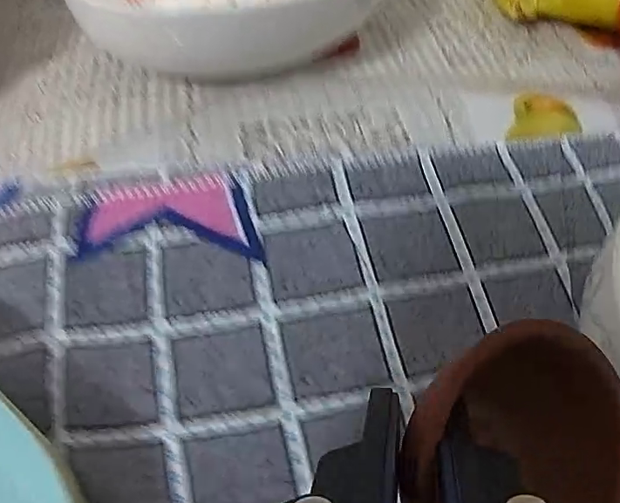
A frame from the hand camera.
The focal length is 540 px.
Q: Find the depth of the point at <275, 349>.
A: around 197 millimeters
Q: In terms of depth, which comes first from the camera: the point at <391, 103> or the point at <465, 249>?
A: the point at <465, 249>
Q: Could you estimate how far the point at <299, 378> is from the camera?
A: around 191 millimeters
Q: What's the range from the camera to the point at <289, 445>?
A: around 178 millimeters
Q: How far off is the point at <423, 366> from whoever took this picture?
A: around 194 millimeters
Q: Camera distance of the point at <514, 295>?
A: around 210 millimeters
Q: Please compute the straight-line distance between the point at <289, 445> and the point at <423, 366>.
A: around 58 millimeters
